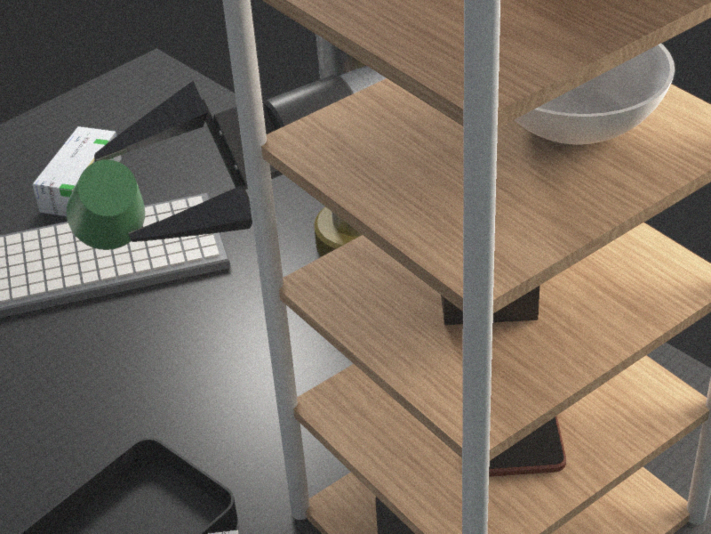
**Question:** I'd like to know the distance between the box near 68,168 and the cup near 105,206.
A. 17 inches
B. 9 inches
**Answer:** A

**Question:** What's the difference between how far pixel 592,419 is and how far pixel 477,440 is from the camera?
A. 9 inches
B. 13 inches
C. 4 inches
D. 6 inches
**Answer:** A

**Question:** Is the box near 68,168 further back in the scene than the cup near 105,206?
A. No
B. Yes
**Answer:** B

**Question:** depth check: pixel 381,483 vs pixel 277,22, which is farther
A. pixel 381,483
B. pixel 277,22
**Answer:** B

**Question:** Give me the depth of pixel 632,113.
A. 51 inches
B. 32 inches
**Answer:** B

